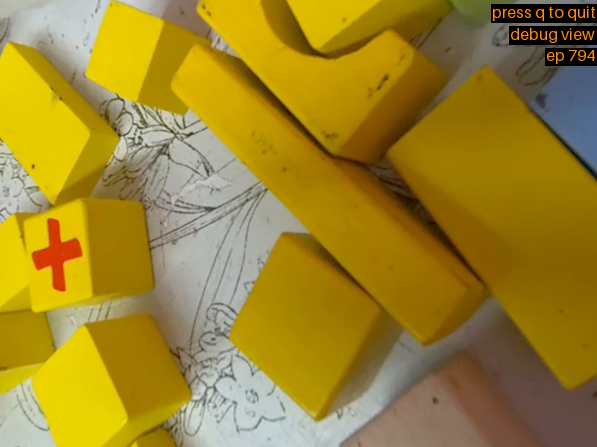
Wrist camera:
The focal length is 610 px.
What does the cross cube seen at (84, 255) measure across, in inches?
About 1.5 inches.
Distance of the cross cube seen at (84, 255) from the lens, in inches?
That's 7.3 inches.
